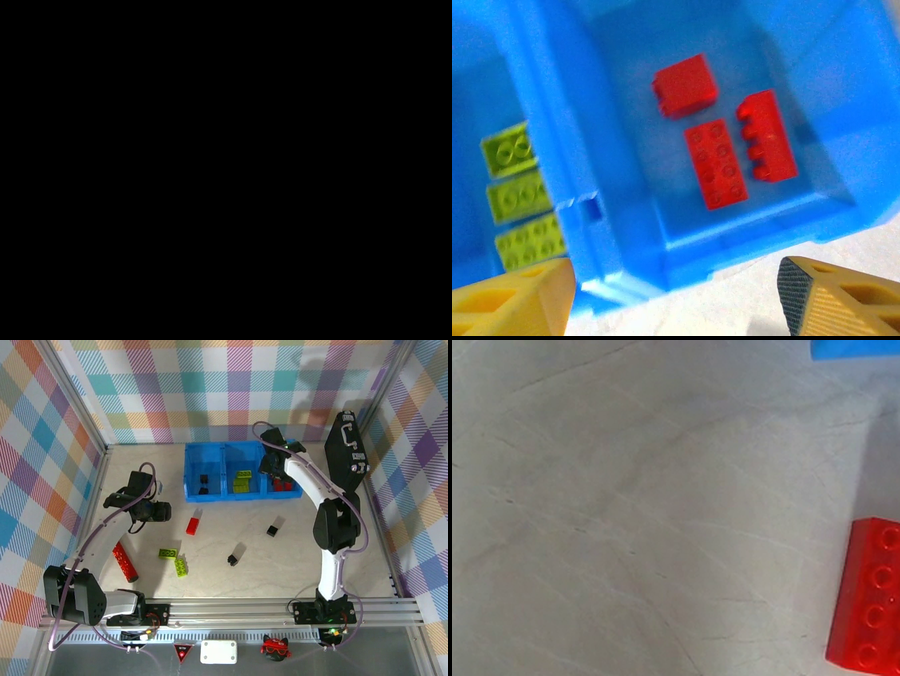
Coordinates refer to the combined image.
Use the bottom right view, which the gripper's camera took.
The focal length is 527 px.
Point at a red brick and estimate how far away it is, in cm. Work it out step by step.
Location: (884, 599)
Edge pixels: (868, 673), (898, 523)
Size in the image = sqrt((898 - 868)^2 + (673 - 523)^2) = 153 px
True size ≈ 6.2 cm
Distance = focal length * true size / size in the image = 527 * 6.2 / 153 = 21.4 cm
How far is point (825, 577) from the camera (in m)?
0.232
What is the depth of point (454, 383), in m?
0.220
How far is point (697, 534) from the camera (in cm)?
22.8
